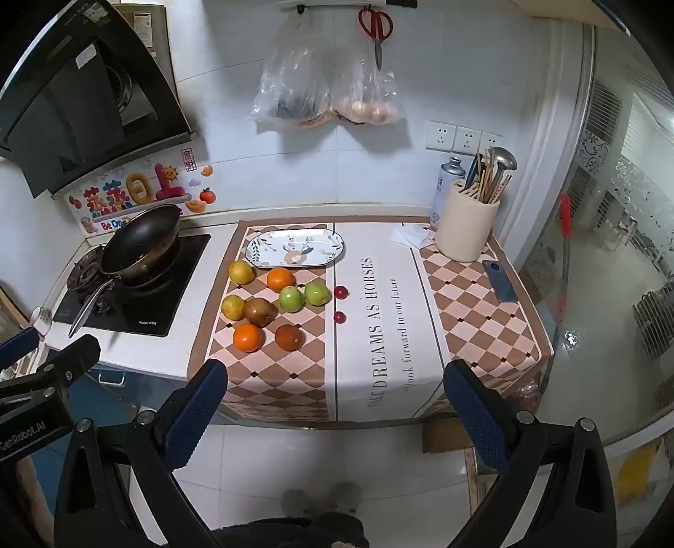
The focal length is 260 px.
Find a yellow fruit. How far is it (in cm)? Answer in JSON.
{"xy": [242, 272], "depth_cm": 64.4}
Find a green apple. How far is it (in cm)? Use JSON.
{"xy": [316, 294], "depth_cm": 59.5}
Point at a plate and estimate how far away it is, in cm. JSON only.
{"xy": [310, 246], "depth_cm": 75.0}
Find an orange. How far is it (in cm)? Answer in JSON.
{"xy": [247, 335], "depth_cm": 51.6}
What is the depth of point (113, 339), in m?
0.54
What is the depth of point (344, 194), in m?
0.81
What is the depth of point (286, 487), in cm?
91.3
